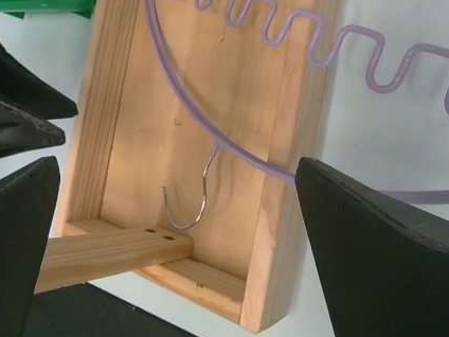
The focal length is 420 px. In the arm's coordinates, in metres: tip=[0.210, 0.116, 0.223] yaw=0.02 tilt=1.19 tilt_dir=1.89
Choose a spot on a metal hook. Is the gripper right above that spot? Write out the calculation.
Metal hook: at (181, 227)
Going straight down, the gripper lands at: (347, 178)
Offset right in the image: about -0.141 m
Offset up in the image: about -0.040 m
Image right, in the arm's axes = (cos(yaw), sin(yaw)) = (cos(0.02), sin(0.02)) = (1.000, 0.020)
Image up, in the arm's axes = (-sin(yaw), cos(yaw)) = (-0.020, 1.000)
Move = offset right * image right + offset up * image up = -0.141 * (1.000, 0.020) + (-0.040) * (-0.020, 1.000) = (-0.140, -0.043) m
Target = tip + move = (0.210, 0.116) + (-0.140, -0.043) = (0.070, 0.073) m
Distance to move = sqrt((-0.140)^2 + (-0.043)^2) = 0.146 m
Lined up (within 0.02 m)? 0.146 >= 0.02, so no
